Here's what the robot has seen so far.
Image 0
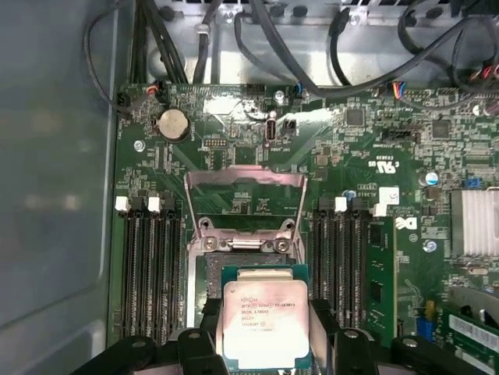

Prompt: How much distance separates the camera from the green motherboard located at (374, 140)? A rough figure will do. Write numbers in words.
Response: twenty-one centimetres

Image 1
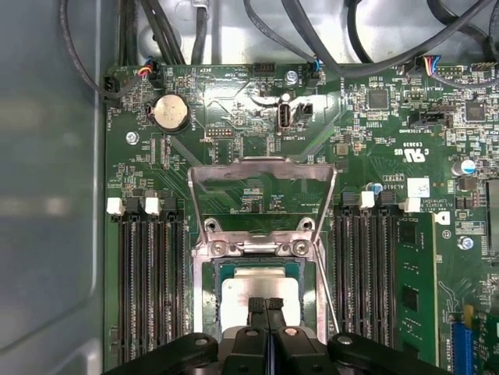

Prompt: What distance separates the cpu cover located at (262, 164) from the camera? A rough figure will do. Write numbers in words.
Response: twelve centimetres

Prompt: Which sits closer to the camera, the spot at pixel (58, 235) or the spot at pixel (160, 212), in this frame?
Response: the spot at pixel (58, 235)

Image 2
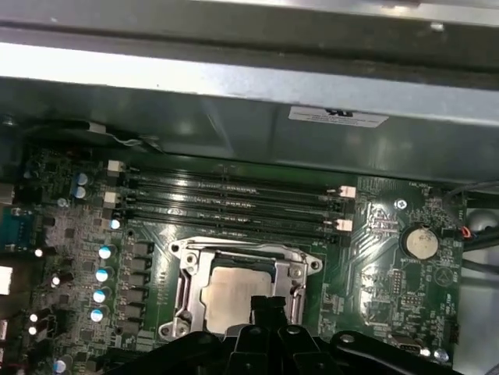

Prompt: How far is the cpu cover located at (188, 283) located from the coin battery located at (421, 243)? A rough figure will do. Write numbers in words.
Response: fifteen centimetres

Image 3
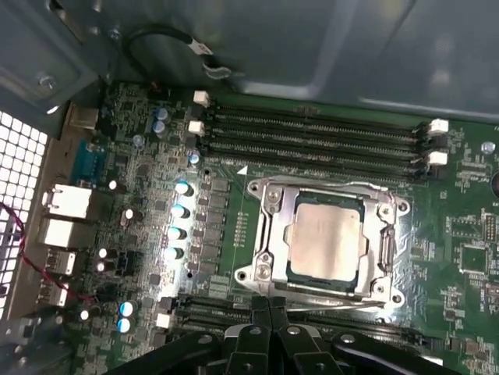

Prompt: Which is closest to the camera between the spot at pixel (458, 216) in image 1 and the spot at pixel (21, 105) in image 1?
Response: the spot at pixel (21, 105) in image 1

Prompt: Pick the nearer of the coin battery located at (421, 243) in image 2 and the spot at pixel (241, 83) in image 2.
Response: the spot at pixel (241, 83) in image 2

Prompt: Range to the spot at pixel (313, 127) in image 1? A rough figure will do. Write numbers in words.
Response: eighteen centimetres

